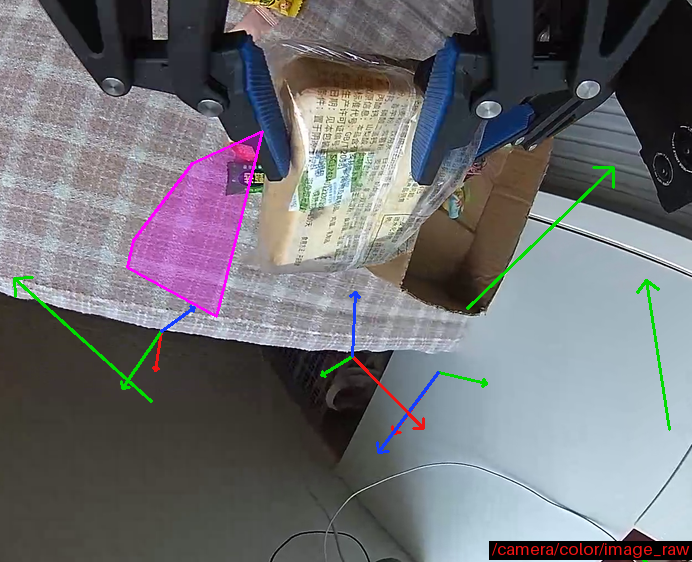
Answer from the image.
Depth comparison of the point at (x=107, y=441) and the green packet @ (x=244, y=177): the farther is the point at (x=107, y=441).
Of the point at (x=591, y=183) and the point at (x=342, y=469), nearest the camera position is the point at (x=591, y=183).
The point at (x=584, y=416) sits 34 centimeters from the camera.
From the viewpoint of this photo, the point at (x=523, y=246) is 46 centimeters away.
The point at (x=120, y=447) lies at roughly 44 centimeters from the camera.
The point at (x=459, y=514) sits 44 centimeters from the camera.
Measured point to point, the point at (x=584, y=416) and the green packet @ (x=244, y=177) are 47 centimeters apart.
